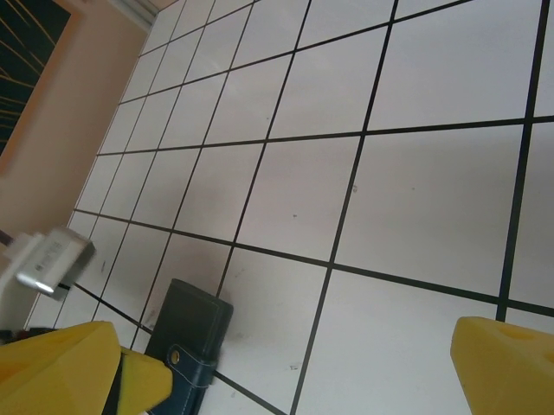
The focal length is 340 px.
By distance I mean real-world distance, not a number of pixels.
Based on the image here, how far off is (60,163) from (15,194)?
84 mm

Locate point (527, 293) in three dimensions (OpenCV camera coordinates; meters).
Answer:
(0.119, 0.039, 0.161)

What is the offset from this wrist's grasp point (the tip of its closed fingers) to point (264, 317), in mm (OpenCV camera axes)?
(-11, 44, 158)

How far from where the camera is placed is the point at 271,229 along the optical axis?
0.908ft

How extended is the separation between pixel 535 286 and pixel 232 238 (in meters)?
0.216

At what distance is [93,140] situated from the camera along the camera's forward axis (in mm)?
630

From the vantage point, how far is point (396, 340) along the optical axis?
190 mm

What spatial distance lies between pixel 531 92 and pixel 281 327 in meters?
0.209

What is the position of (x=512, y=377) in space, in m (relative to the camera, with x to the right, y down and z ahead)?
(0.049, 0.035, 0.070)

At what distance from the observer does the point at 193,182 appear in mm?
371

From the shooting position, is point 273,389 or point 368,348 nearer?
point 368,348

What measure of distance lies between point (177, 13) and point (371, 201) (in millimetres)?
538

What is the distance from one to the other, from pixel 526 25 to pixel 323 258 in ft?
0.621

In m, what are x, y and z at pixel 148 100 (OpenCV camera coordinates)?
(-0.199, -0.171, 0.527)

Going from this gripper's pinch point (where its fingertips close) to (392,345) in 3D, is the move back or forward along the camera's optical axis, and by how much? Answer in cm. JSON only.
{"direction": "forward", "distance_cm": 9.7}

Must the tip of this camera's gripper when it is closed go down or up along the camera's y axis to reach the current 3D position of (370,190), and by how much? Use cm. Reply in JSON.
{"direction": "up", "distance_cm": 4.8}

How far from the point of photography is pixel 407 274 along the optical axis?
19.8 cm

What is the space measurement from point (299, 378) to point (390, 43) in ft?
0.831

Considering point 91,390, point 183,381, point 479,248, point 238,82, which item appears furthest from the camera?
point 238,82

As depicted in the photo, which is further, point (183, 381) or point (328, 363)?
point (183, 381)

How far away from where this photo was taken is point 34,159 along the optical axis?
57.0 cm

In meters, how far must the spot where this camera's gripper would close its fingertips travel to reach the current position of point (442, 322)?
0.123

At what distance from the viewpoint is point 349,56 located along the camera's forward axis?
0.288m

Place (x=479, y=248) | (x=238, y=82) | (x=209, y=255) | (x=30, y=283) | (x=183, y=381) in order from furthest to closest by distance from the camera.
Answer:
(x=238, y=82)
(x=209, y=255)
(x=183, y=381)
(x=30, y=283)
(x=479, y=248)

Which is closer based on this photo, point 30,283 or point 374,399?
point 374,399

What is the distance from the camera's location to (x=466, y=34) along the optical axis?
8.94 inches

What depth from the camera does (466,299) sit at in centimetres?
17.5
